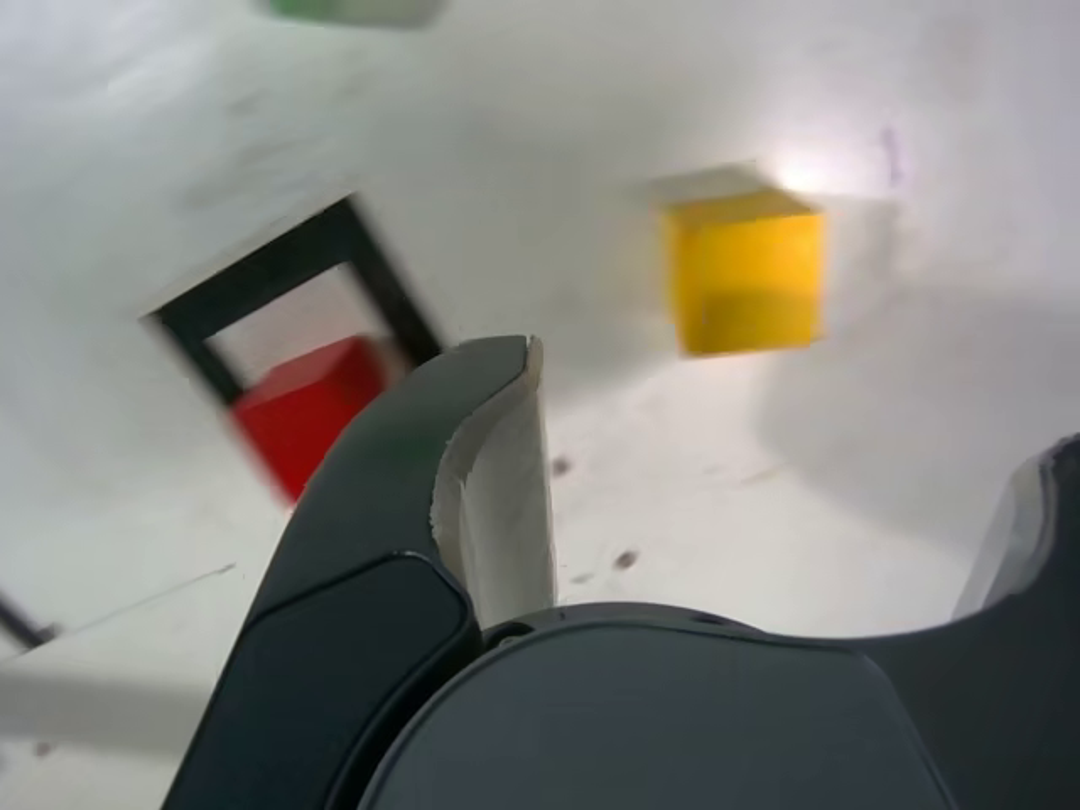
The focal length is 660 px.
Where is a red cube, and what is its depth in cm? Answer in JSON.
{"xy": [297, 409], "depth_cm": 21.5}
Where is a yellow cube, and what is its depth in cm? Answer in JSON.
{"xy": [745, 253], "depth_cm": 18.7}
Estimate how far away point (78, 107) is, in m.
0.214
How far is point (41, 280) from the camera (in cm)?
24.3
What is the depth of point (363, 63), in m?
0.204
